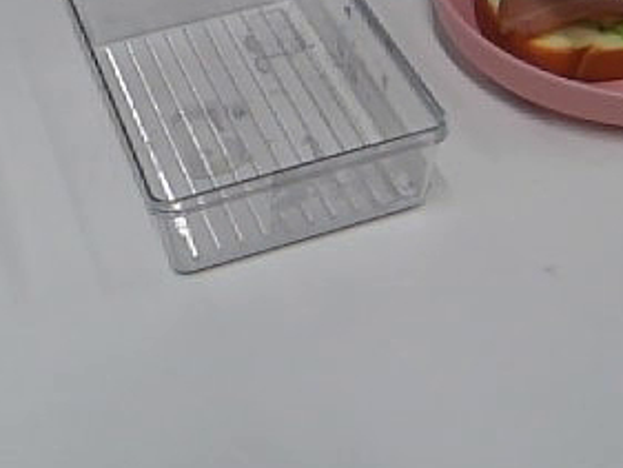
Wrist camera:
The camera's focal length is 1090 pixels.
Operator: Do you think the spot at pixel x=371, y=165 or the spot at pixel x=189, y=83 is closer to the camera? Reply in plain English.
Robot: The spot at pixel x=371, y=165, it seems.
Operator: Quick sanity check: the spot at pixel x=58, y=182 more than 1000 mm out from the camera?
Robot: No
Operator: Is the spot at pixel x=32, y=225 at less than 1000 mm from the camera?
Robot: Yes
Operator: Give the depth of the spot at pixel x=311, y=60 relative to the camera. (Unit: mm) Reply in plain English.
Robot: Roughly 574 mm.
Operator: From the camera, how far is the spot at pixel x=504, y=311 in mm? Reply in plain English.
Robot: About 459 mm.
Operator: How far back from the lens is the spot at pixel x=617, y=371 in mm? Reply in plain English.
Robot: Approximately 438 mm.
